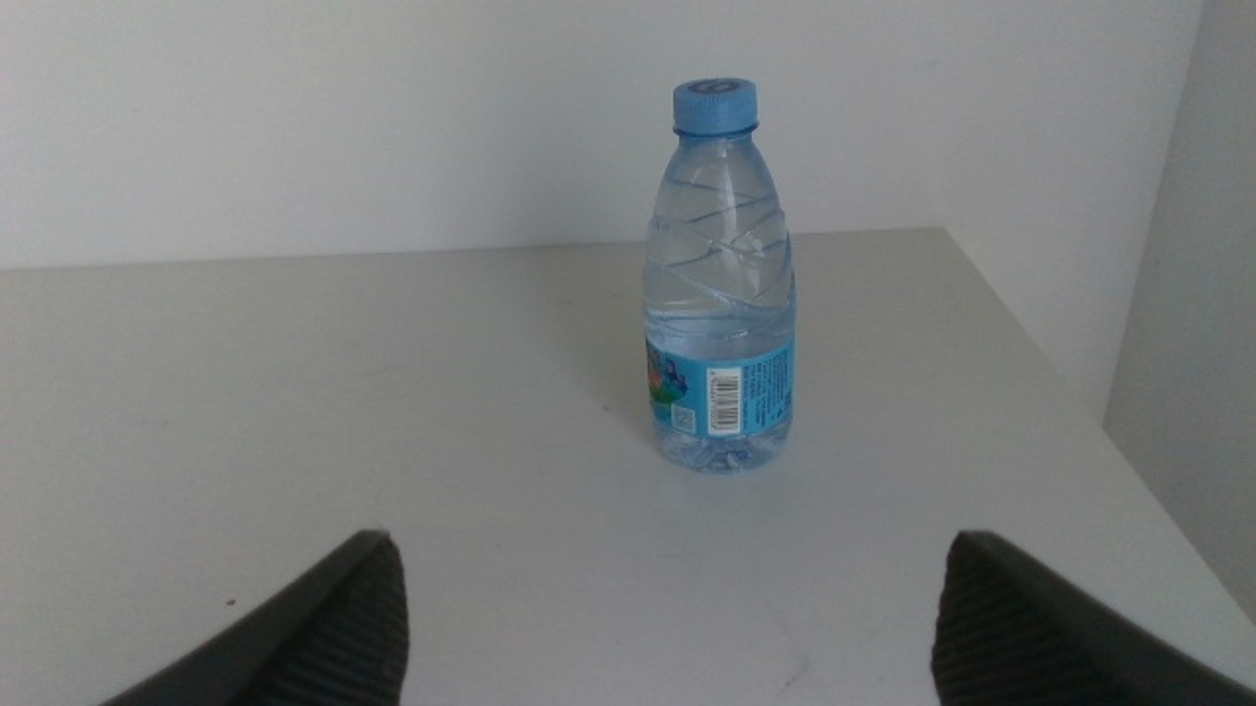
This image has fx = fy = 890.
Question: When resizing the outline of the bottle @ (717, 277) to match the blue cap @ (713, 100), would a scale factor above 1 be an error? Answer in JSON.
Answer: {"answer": "yes"}

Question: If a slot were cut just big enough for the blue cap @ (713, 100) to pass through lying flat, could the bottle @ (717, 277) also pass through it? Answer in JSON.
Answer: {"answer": "no"}

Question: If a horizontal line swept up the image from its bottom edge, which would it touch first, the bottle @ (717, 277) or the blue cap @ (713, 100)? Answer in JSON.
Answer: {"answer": "the bottle"}

